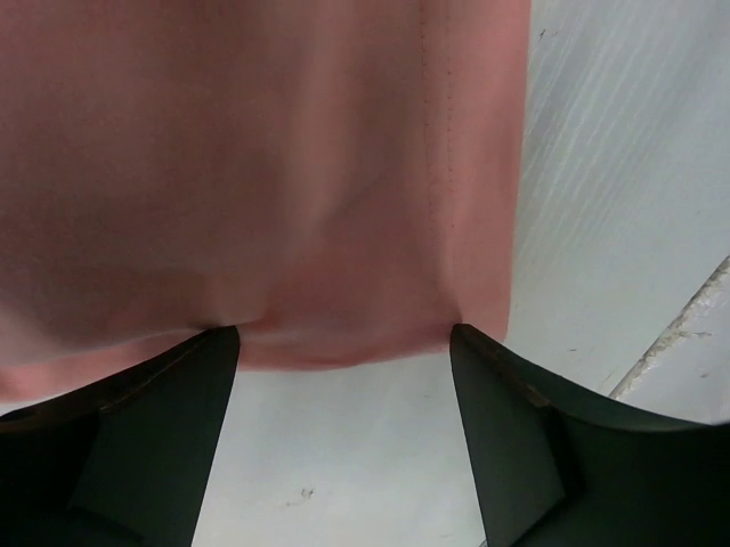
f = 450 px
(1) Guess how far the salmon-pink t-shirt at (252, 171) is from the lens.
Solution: 0.115 m or so.
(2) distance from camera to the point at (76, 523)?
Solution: 0.069 m from the camera.
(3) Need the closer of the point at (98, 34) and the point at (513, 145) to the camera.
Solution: Closer: the point at (98, 34)
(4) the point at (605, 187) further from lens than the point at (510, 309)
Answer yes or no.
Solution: no
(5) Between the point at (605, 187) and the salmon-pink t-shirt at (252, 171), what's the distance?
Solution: My estimate is 0.111 m.
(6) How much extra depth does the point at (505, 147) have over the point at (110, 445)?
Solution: It's 0.051 m farther away.
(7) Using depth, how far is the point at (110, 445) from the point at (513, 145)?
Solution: The distance is about 0.120 m.
